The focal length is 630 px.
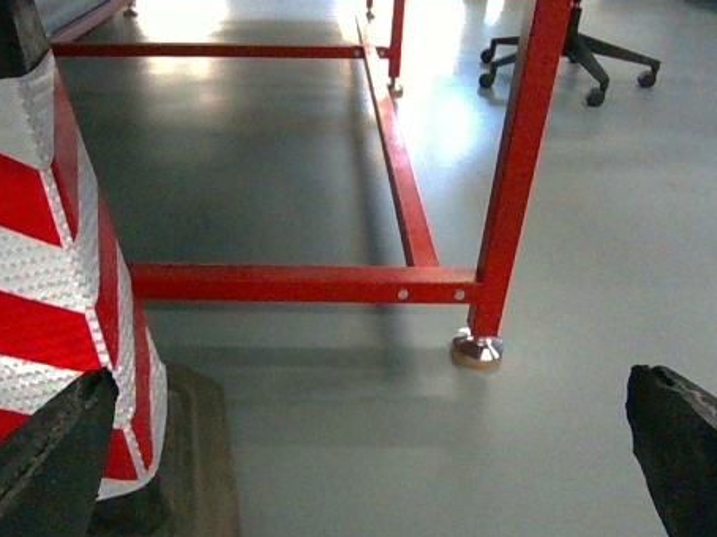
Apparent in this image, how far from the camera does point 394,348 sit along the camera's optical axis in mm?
1007

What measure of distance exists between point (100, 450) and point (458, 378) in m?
0.896

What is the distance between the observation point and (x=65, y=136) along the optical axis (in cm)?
52.2

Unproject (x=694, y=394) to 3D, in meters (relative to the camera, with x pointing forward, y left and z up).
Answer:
(0.096, -0.048, -0.018)

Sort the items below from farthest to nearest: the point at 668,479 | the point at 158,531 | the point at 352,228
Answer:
the point at 352,228 > the point at 158,531 > the point at 668,479

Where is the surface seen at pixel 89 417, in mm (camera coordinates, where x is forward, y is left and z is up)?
(84, 37, -20)

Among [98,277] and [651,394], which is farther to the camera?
[98,277]

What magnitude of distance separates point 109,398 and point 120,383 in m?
0.527

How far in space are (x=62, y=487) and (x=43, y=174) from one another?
46.5 centimetres

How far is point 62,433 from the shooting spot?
0.078 meters

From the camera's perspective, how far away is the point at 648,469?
0.101 m

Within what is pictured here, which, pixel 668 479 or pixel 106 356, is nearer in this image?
pixel 668 479

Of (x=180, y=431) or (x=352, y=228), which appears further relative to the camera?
(x=352, y=228)

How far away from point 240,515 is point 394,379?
1.013 ft

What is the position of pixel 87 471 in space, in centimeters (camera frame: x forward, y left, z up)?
(8.6, 3.7, -2.8)

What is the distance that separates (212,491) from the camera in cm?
72.5

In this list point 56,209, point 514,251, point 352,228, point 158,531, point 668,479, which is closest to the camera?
point 668,479

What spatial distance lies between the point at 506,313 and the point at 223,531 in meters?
0.605

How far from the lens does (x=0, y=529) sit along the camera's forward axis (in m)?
0.065

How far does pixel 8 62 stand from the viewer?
1.454 feet

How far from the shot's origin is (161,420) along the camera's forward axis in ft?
2.156

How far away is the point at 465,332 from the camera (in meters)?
1.000

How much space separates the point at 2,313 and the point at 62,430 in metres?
0.510
